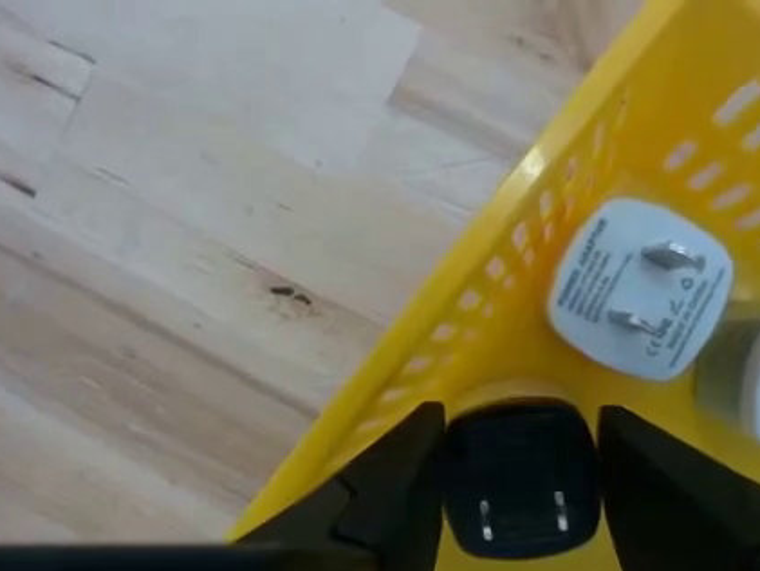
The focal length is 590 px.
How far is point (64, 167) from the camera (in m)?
0.148
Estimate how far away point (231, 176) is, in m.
0.146
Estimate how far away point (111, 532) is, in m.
0.153
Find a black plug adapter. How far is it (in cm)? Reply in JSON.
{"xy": [515, 492], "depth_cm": 9.9}
